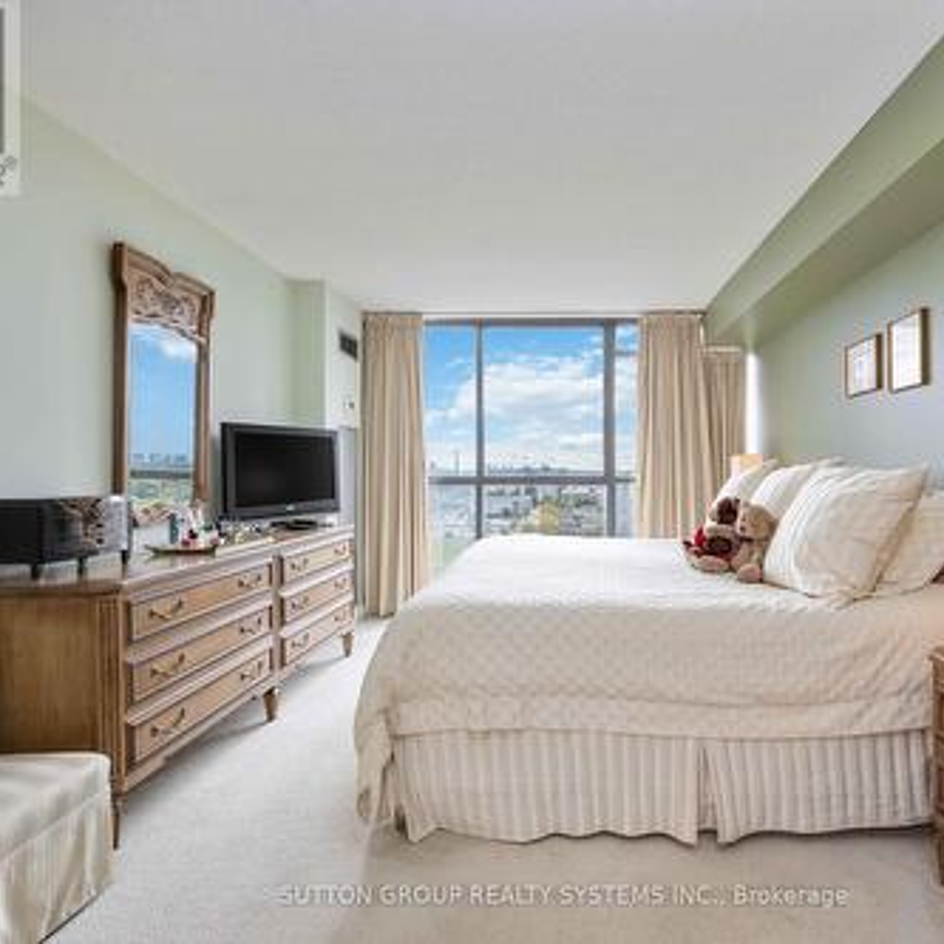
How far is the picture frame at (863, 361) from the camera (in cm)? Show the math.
Edges: (864, 337), (864, 395)
True size ≈ 28.8 cm
Size in pixels = 395 − 337 = 58 px
Focal length ≈ 680 px
Distance from the camera = focal length × true size / size in pixels = 680 × 28.8 / 58 = 337.7 cm
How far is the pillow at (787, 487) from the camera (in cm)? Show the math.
Edges: (771, 516), (838, 458)
True size ≈ 40.4 cm
Size in pixels = √((838 − 771)² + (516 − 458)²) = 89 px
Distance from the camera = focal length × true size / size in pixels = 680 × 40.4 / 89 = 308.7 cm
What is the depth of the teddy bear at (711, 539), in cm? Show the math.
Edges: (722, 497), (721, 572)
True size ≈ 32.3 cm
Size in pixels = √((722 − 721)² + (572 − 497)²) = 75 px
Distance from the camera = focal length × true size / size in pixels = 680 × 32.3 / 75 = 292.9 cm
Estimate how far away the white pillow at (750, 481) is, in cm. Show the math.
Edges: (718, 496), (777, 462)
True size ≈ 37.6 cm
Size in pixels = √((777 − 718)² + (496 − 462)²) = 68 px
Distance from the camera = focal length × true size / size in pixels = 680 × 37.6 / 68 = 376.0 cm
